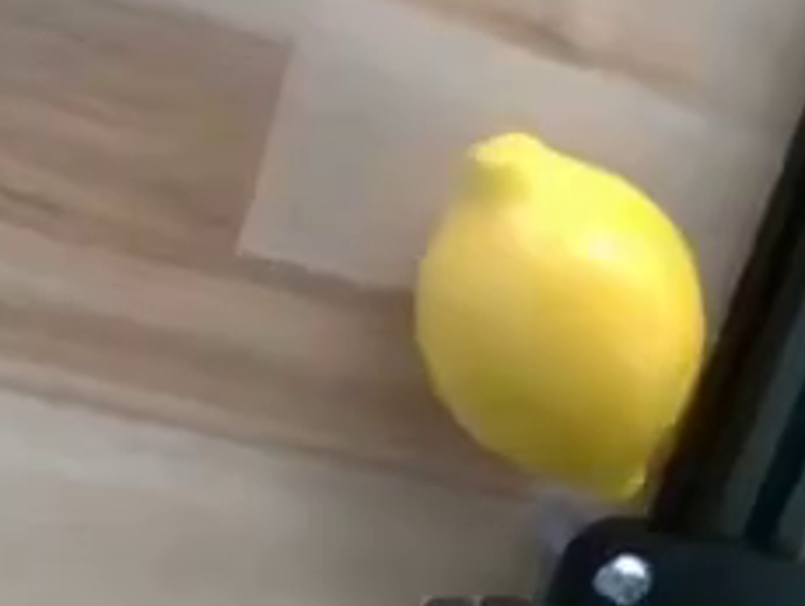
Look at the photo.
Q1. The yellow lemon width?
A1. Best guess: 48 millimeters.

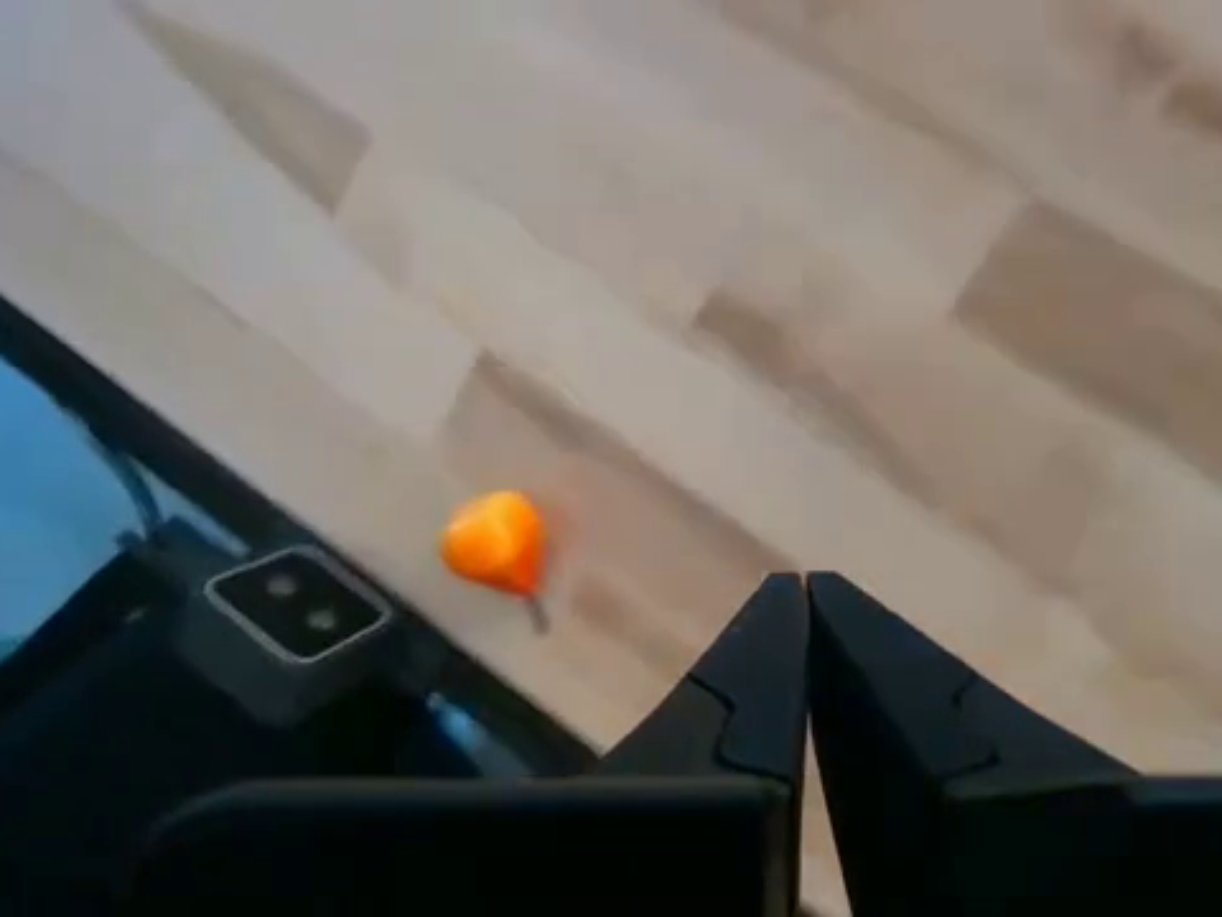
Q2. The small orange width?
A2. Best guess: 30 millimeters.

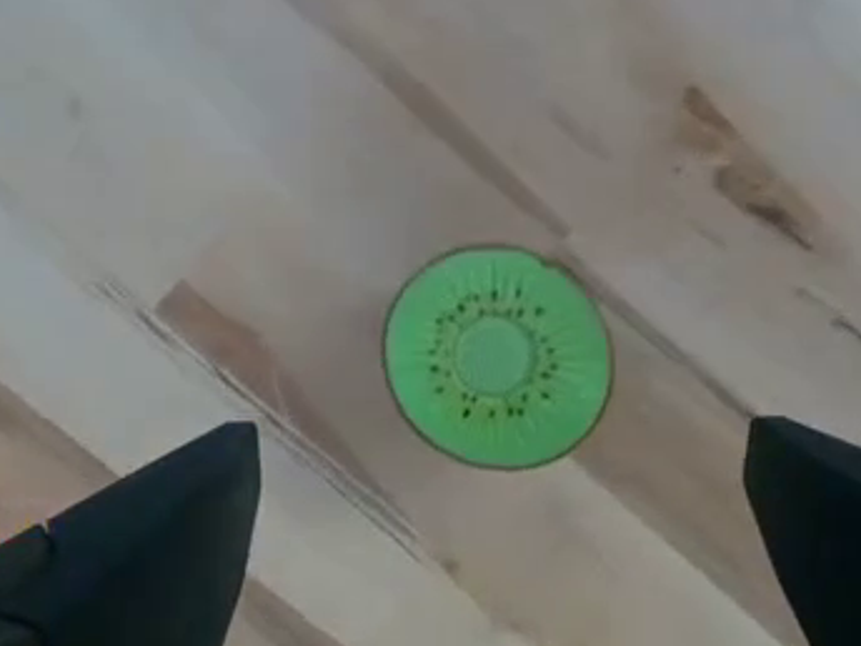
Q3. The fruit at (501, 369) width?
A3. Best guess: 48 millimeters.

